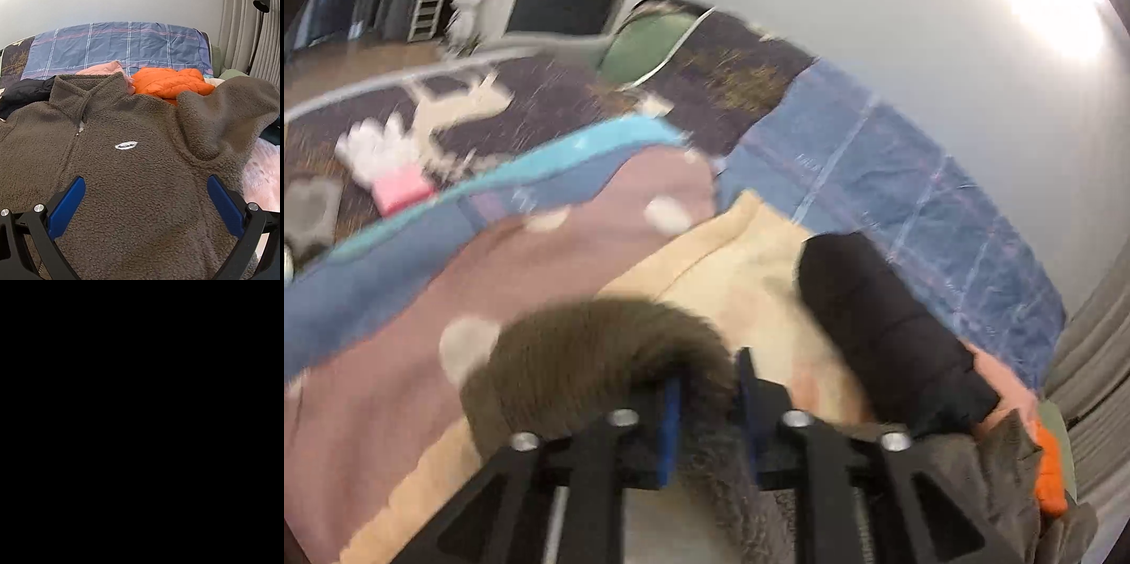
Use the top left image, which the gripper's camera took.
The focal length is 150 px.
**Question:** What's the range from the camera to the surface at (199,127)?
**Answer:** 9.0 inches

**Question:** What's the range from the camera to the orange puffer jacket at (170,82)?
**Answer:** 14.4 inches

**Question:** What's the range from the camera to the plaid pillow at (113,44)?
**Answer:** 36.1 inches

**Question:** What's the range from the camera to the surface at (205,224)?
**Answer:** 5.9 inches

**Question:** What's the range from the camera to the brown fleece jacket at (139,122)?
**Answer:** 12.2 inches

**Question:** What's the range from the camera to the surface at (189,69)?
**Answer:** 19.6 inches

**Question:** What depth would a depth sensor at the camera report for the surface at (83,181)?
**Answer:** 4.1 inches

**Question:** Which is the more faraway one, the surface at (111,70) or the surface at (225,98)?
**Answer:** the surface at (111,70)

